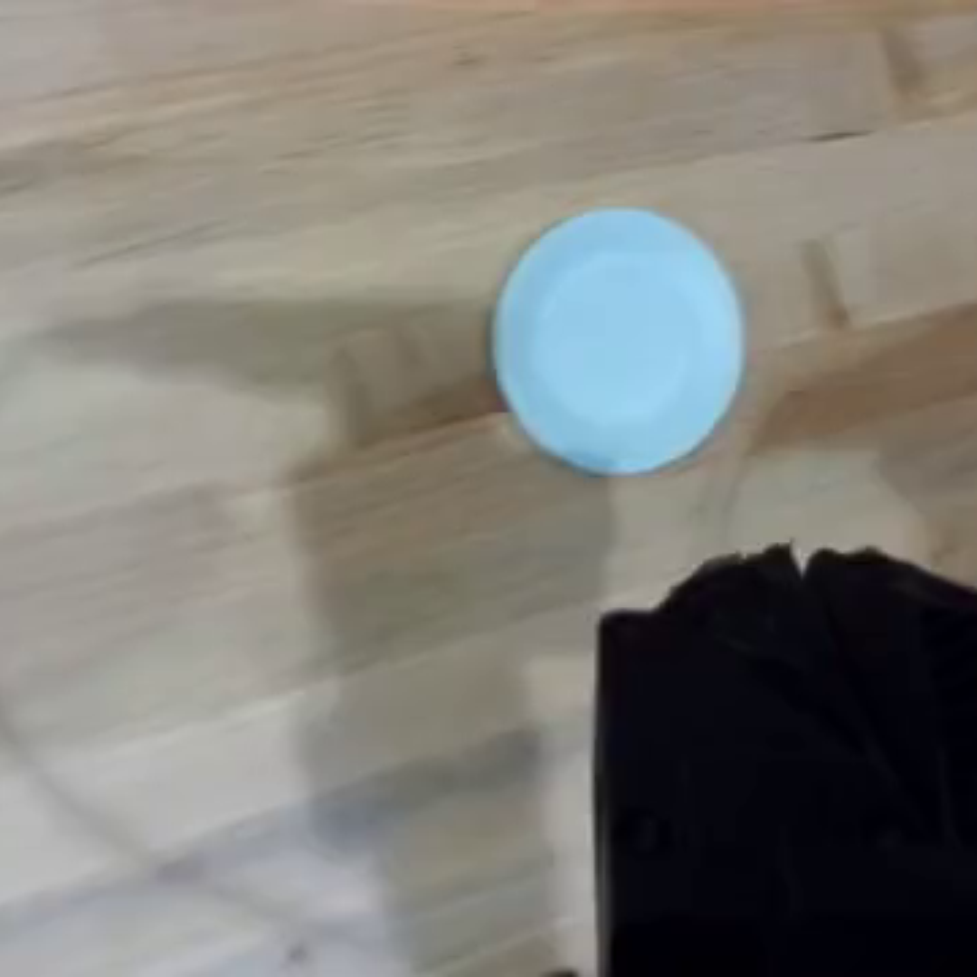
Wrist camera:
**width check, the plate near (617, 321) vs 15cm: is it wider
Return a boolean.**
false

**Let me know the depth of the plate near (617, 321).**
Around 43.7cm.

